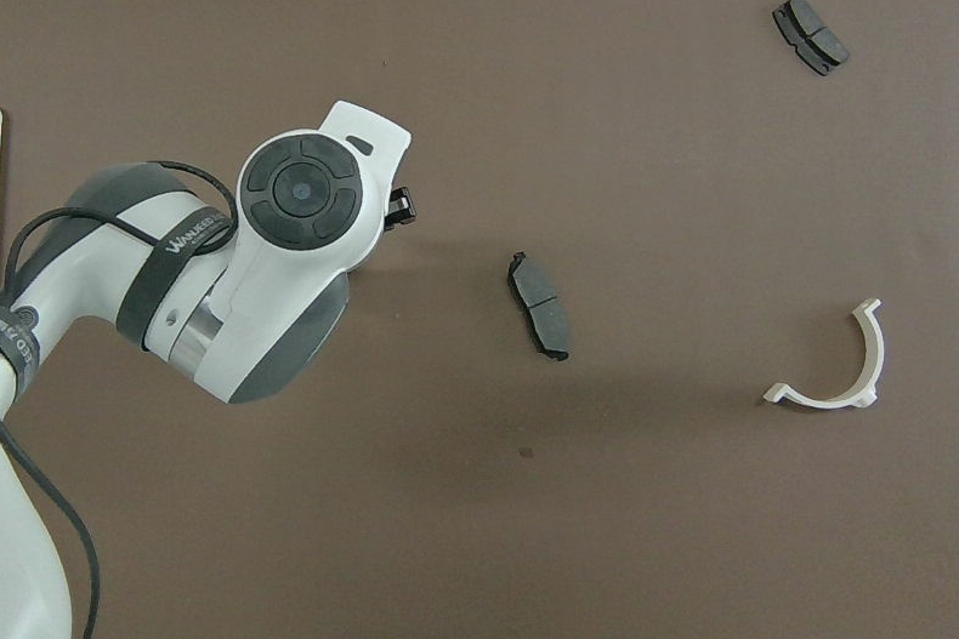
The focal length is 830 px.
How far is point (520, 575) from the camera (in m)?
0.836
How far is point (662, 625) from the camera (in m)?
0.825
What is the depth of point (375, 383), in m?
0.857
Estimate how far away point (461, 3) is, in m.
0.919
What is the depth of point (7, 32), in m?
0.900
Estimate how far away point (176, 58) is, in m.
0.899
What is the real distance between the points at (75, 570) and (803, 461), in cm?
74.3
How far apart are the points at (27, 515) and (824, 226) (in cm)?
81.9
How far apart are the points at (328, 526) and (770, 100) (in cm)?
64.9
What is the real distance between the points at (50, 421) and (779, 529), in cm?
75.1
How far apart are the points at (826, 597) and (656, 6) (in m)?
0.637
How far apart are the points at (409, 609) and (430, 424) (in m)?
0.180
